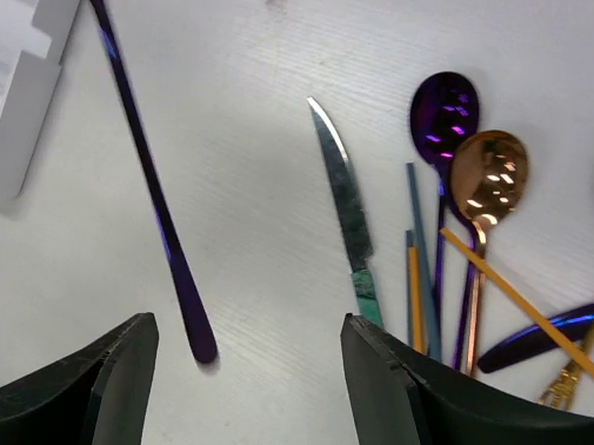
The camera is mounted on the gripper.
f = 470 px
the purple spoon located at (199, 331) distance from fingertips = 0.21m
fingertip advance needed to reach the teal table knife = 0.15m
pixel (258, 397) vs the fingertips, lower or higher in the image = lower
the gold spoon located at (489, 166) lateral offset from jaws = right by 0.13m
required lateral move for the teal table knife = right
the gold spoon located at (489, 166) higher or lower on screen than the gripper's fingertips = higher
